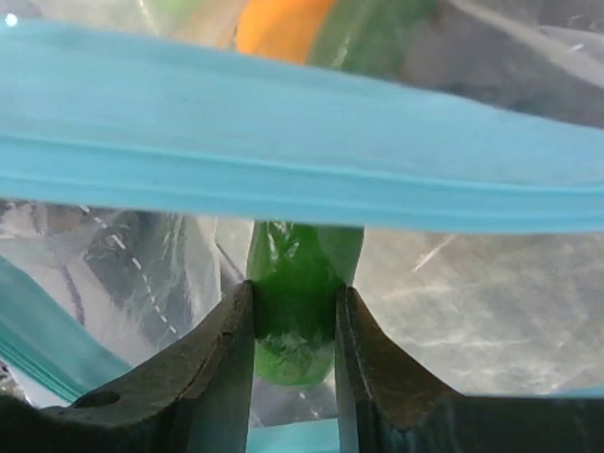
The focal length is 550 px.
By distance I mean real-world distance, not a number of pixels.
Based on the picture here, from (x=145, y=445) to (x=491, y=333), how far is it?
0.22 metres

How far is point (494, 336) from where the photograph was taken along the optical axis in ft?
0.81

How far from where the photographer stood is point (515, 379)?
247 mm

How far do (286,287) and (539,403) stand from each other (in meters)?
0.10

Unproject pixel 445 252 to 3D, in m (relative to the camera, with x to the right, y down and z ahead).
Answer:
(0.065, 0.012, 0.248)

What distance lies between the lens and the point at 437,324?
26.5 cm

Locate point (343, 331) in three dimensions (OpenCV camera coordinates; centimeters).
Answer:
(0.8, 2.1, 10.9)

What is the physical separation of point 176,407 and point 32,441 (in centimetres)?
3.2

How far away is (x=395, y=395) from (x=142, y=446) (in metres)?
0.04

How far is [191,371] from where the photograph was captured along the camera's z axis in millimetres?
88

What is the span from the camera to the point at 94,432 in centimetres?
4.3

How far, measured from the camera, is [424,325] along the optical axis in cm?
27.0

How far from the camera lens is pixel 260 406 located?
238mm

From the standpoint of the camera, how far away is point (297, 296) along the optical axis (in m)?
0.14

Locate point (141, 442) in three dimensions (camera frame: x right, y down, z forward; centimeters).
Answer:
(-1.6, 2.1, 5.3)

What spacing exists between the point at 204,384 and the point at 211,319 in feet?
0.11

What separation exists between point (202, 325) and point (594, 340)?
17.5 cm

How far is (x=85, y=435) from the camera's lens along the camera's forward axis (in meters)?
0.04
